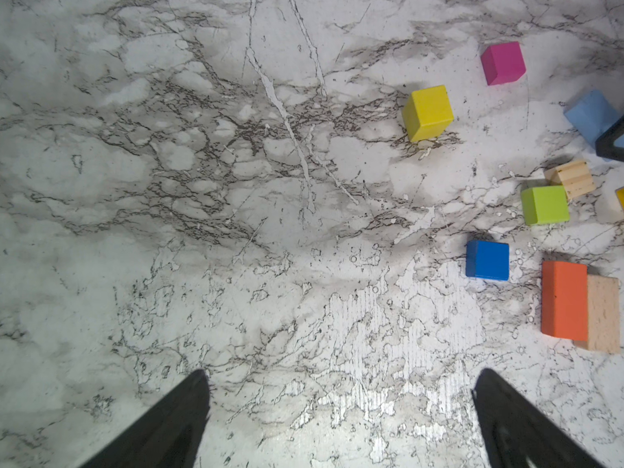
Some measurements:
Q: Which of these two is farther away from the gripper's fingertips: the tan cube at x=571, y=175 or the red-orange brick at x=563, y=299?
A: tan cube
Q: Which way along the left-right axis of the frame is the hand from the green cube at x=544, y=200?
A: left
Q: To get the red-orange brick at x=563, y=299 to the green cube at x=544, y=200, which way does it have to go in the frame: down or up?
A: up
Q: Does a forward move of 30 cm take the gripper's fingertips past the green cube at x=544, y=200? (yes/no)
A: Yes
